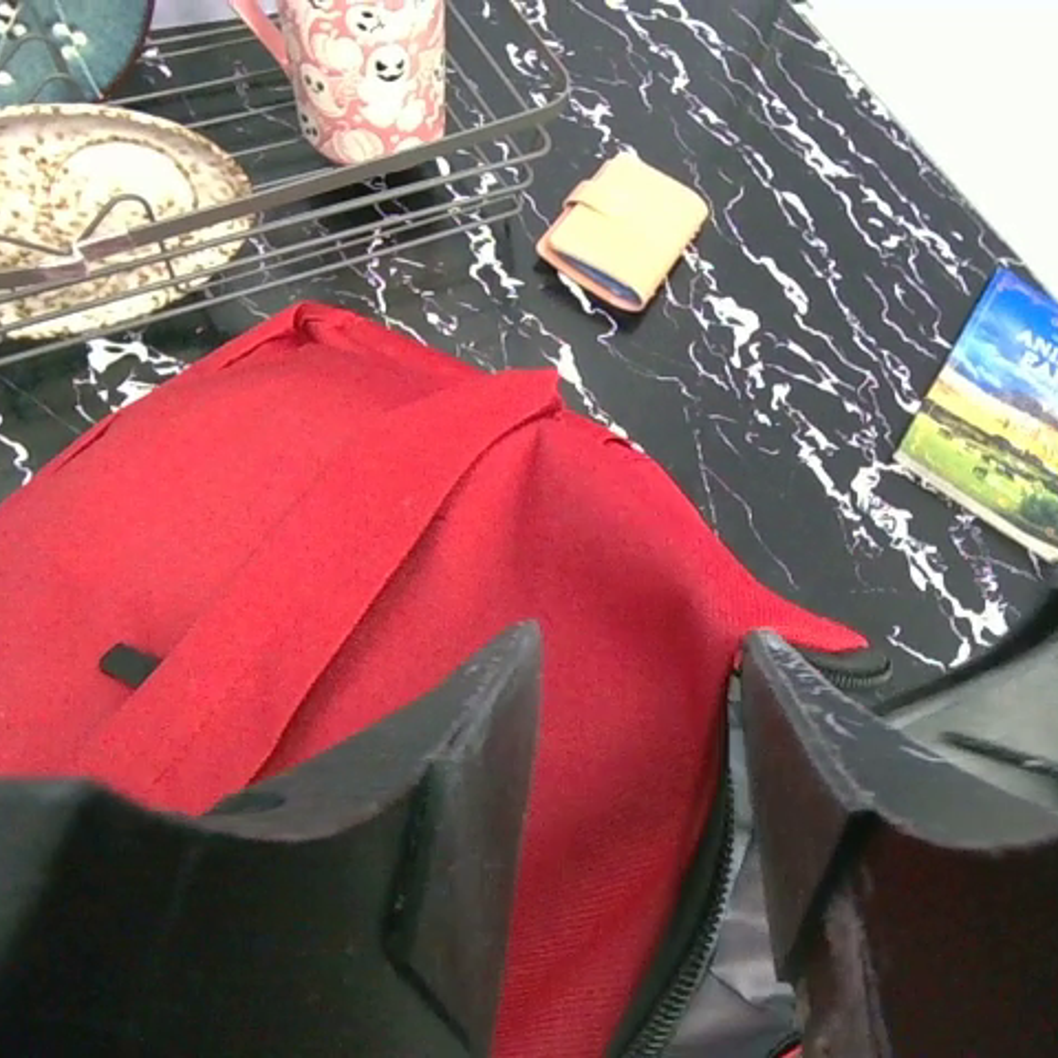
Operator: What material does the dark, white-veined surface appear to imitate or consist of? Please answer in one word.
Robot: Marble
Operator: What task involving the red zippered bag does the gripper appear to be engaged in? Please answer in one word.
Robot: Manipulation
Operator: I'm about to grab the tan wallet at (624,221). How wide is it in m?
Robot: about 0.081 meters
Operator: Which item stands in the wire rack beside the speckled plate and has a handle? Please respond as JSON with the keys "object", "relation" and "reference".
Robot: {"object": "pink mug", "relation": "in", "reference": "wire rack"}
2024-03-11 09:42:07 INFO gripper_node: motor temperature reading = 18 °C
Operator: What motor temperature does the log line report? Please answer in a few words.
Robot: 18 °C
